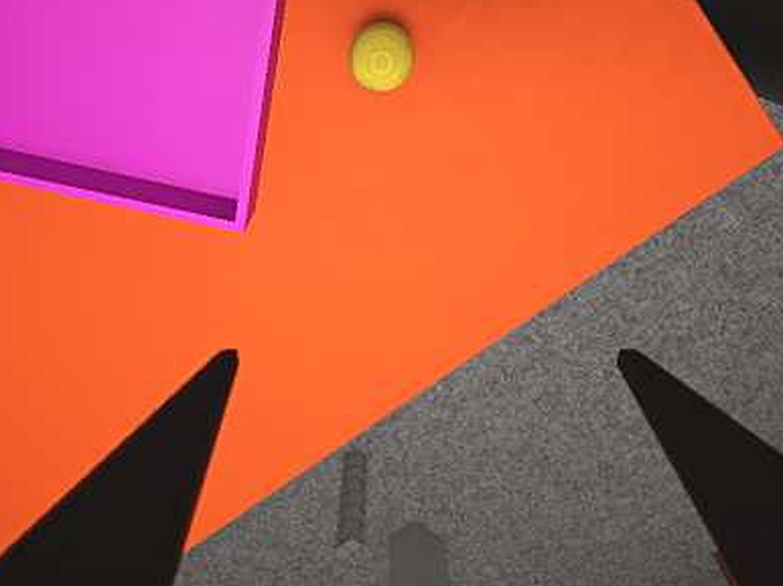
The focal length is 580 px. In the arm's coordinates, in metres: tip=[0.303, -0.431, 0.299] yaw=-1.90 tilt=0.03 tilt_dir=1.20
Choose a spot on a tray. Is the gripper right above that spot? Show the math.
Tray: pixel (104, 25)
Spot straight below the gripper: (400, 65)
Error right in the picture ≈ -0.198 m
Error up in the picture ≈ 0.019 m
Picture right, in the arm's axes = (cos(yaw), sin(yaw)) = (cos(-1.90), sin(-1.90)) = (-0.323, -0.946)
Picture up, in the arm's axes = (-sin(yaw), cos(yaw)) = (0.946, -0.323)
Move = error right × picture right + error up × picture up = -0.198 × (-0.323, -0.946) + 0.019 × (0.946, -0.323) = (0.082, 0.181) m
Target = tip + move = (0.303, -0.431) + (0.082, 0.181) = (0.385, -0.250) m
Length of the move = √(0.082² + 0.181²) = 0.199 m
Lined up (within 0.02 m)? 0.199 ≥ 0.02, so no
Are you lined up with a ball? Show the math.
Ball: pixel (382, 55)
Spot straight below the gripper: (400, 65)
Error right in the picture ≈ -0.011 m
Error up in the picture ≈ 0.007 m
Picture right, in the arm's axes = (cos(yaw), sin(yaw)) = (cos(-1.90), sin(-1.90)) = (-0.323, -0.946)
Picture up, in the arm's axes = (-sin(yaw), cos(yaw)) = (0.946, -0.323)
Move = error right × picture right + error up × picture up = -0.011 × (-0.323, -0.946) + 0.007 × (0.946, -0.323) = (0.010, 0.008) m
Target = tip + move = (0.303, -0.431) + (0.010, 0.008) = (0.313, -0.423) m
Length of the move = √(0.010² + 0.008²) = 0.013 m
Lined up (within 0.02 m)? 0.013 < 0.02, so yes
